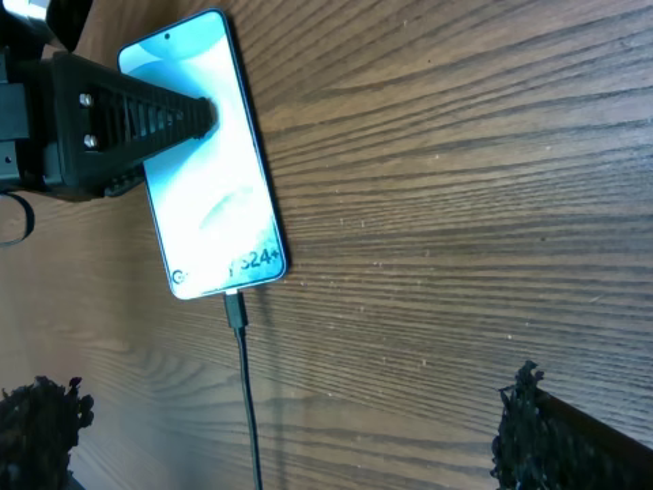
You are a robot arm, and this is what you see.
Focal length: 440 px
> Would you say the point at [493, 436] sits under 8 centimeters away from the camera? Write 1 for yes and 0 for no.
0
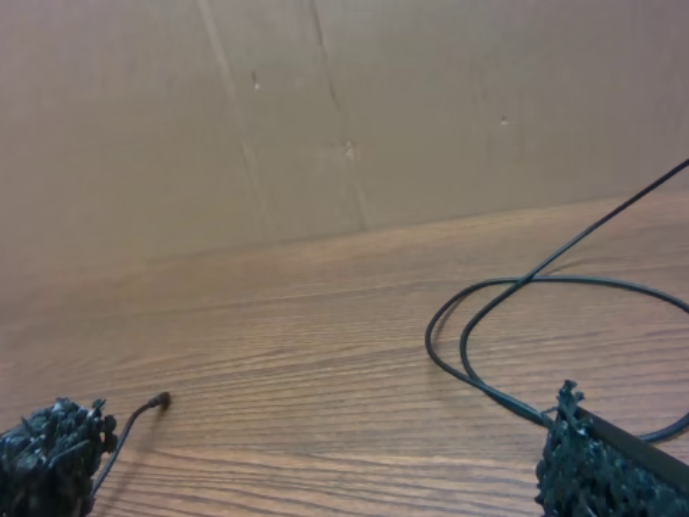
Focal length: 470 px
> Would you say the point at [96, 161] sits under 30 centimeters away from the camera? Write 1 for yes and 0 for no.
0
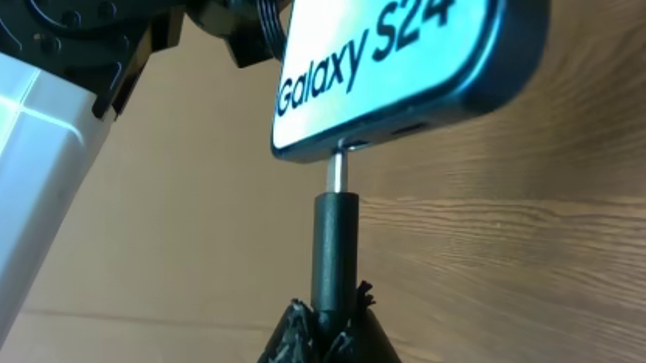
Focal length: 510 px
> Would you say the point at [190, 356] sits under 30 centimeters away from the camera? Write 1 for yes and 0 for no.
0
